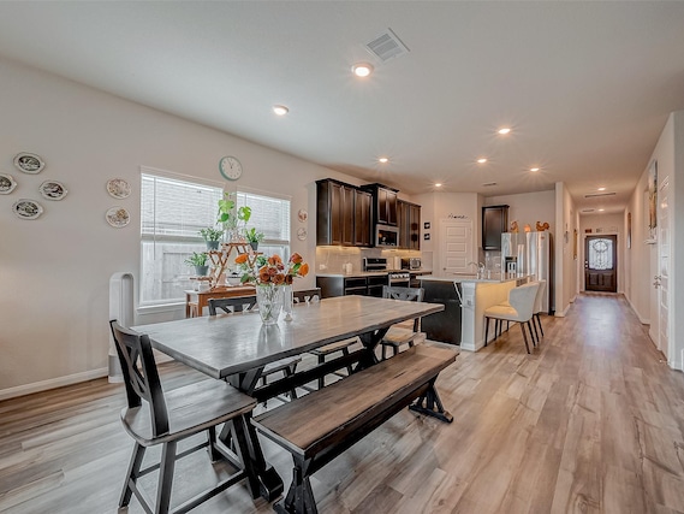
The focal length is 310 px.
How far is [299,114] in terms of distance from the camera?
138 inches

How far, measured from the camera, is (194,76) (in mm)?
2810

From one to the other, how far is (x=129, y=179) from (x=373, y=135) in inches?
113

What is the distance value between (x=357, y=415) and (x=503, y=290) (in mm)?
4141

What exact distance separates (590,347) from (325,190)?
4531mm

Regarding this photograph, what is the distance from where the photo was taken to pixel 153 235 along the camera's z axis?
11.7 ft

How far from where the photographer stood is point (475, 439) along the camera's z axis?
2032 millimetres

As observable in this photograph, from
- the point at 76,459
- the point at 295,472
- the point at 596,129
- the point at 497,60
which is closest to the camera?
the point at 295,472

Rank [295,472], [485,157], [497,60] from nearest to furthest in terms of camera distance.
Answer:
[295,472] → [497,60] → [485,157]

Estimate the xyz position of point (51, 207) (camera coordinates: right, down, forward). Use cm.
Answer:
(-263, -45, 294)

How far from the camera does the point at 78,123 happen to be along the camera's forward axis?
3071mm

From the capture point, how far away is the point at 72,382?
119 inches

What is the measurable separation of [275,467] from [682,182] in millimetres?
4671

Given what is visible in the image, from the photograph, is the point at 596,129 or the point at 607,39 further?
the point at 596,129

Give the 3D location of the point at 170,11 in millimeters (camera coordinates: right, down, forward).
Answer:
(-1116, -1606, 2077)

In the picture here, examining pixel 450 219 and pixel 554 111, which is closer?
pixel 554 111

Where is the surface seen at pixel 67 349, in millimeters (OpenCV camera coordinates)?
(-2551, 865, 3018)

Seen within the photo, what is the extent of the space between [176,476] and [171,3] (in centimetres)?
285

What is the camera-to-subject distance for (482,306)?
4.13 m

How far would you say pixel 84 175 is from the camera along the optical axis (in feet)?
10.2

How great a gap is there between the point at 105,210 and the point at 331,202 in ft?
9.84

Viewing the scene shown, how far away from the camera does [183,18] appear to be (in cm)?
213

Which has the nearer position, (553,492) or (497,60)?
(553,492)
